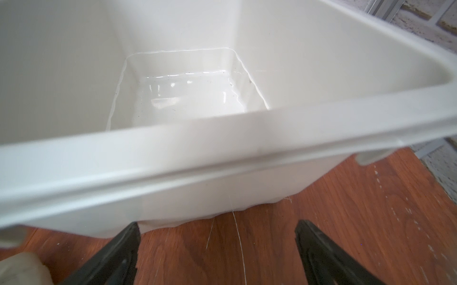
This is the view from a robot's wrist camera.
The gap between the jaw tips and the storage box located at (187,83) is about 0.239 m.
